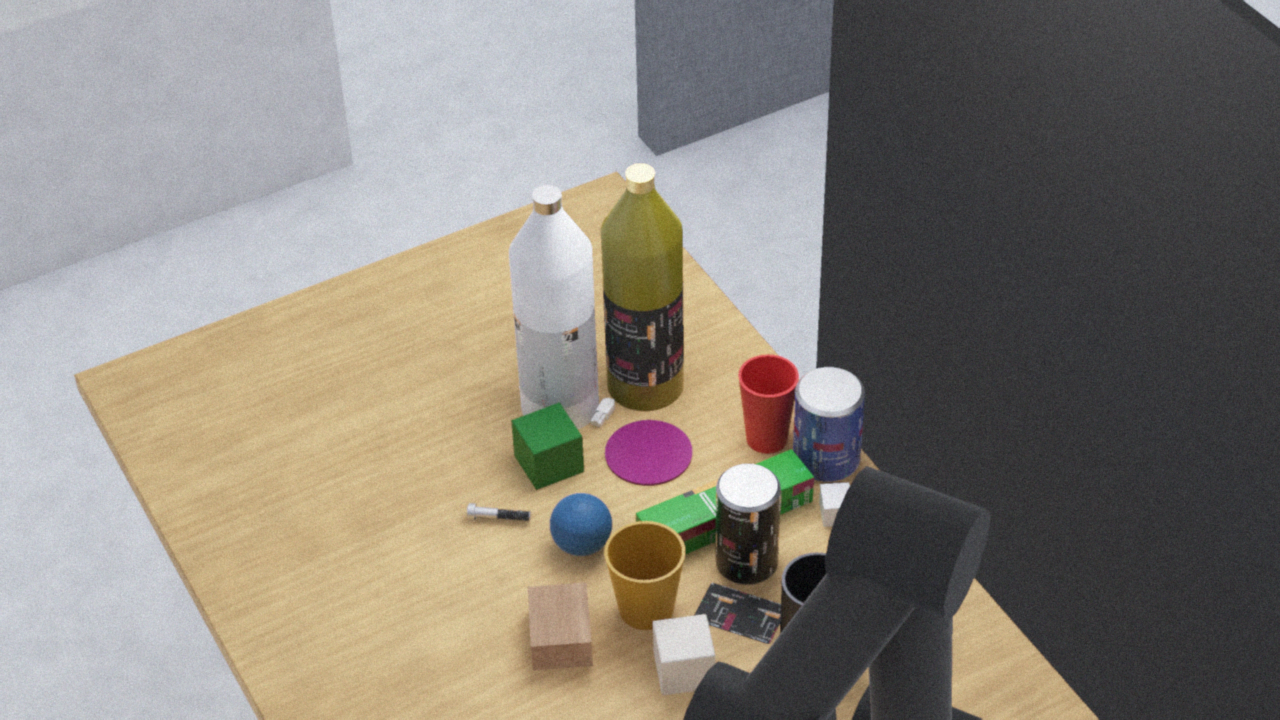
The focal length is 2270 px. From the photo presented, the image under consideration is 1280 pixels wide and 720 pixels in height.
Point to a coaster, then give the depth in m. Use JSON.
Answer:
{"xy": [648, 452], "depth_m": 2.502}

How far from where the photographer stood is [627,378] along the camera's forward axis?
252.3 centimetres

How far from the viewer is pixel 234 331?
266.1 cm

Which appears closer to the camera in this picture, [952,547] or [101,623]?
[952,547]

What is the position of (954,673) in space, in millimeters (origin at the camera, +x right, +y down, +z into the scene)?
(316, 315, 2282)

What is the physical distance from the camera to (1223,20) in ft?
7.19

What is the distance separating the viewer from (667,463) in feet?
8.17

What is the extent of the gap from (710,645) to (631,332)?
39.3cm

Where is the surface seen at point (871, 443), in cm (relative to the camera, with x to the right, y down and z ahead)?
(33.3, 12.0, 326.1)

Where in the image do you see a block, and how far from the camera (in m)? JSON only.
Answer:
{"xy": [559, 626], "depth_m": 2.286}

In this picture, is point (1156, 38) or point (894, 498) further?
point (1156, 38)

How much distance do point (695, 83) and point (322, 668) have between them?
215.4cm

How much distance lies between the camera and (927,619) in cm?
181.5

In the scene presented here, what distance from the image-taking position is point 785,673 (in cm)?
179.6

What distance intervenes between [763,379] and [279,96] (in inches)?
74.20

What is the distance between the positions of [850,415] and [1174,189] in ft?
1.35

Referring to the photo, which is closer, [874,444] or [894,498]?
[894,498]

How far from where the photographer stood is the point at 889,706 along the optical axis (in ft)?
6.37

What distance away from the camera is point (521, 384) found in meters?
2.52
